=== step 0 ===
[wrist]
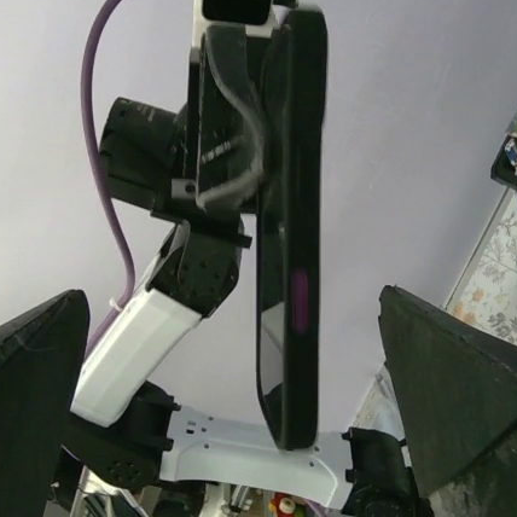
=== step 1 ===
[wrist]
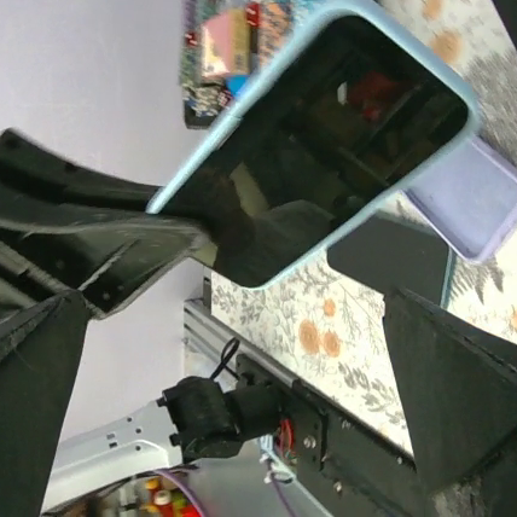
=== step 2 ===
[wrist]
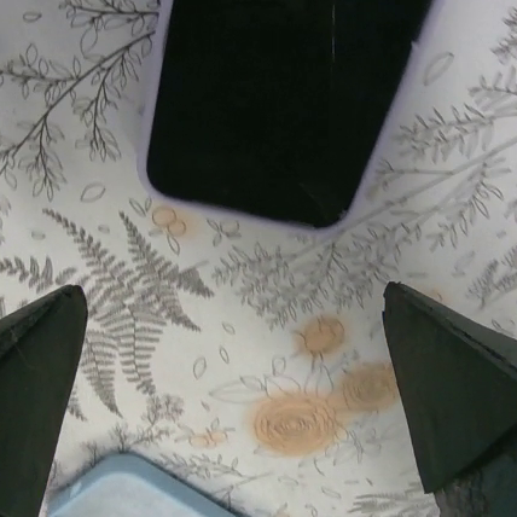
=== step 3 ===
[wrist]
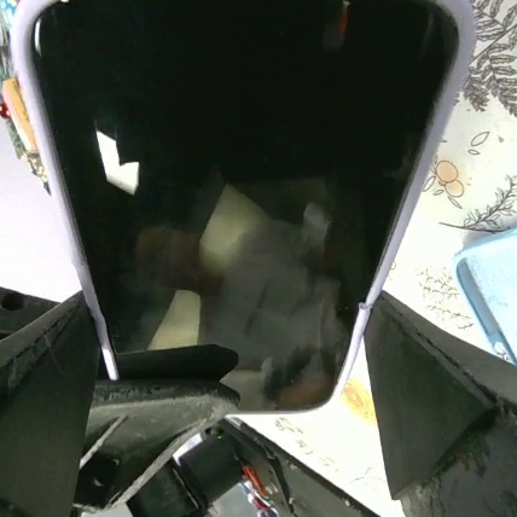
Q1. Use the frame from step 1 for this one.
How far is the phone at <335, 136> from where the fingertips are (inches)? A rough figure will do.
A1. 3

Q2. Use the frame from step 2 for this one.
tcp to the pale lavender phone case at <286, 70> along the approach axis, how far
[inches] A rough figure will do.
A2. 2

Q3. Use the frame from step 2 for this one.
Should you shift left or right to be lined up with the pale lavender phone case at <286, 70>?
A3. right

